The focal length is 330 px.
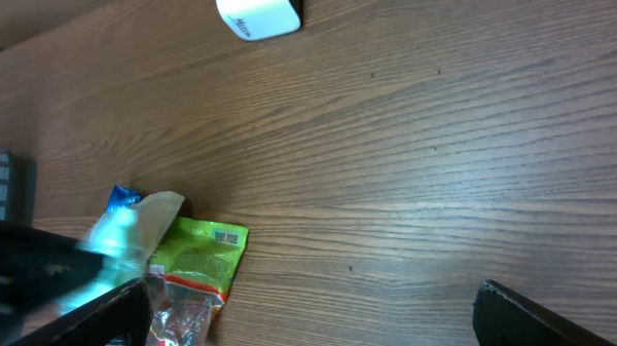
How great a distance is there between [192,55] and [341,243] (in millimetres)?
341

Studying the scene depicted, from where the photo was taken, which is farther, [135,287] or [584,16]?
[584,16]

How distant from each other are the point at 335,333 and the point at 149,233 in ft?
0.762

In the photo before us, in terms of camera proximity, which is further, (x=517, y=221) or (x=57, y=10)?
(x=57, y=10)

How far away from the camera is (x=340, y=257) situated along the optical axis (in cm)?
34.0

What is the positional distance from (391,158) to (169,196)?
0.895ft

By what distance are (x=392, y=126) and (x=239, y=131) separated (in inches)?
7.52

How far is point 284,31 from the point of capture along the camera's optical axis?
1.318 ft

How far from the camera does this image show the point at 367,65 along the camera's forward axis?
0.358m

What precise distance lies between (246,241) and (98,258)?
6.49 inches

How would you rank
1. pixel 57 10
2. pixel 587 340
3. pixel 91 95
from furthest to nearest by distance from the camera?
pixel 57 10, pixel 91 95, pixel 587 340

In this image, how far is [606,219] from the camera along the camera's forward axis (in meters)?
0.253

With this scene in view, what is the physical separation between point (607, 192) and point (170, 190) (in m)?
0.468

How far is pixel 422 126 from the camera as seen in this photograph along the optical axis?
1.062 ft

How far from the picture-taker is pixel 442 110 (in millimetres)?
317

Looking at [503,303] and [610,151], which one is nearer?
[503,303]

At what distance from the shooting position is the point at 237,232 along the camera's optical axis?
0.396 m

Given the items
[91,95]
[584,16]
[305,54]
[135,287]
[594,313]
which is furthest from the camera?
[91,95]

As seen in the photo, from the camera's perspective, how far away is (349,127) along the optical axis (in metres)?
0.357

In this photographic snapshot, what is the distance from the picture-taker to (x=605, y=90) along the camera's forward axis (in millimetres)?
265

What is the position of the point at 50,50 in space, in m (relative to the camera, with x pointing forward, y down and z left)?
(0.654, -0.241, 0.507)

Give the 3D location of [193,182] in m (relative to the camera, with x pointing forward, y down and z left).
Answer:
(0.440, 0.012, 0.151)

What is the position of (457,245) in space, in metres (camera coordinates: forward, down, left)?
(0.295, 0.065, -0.133)
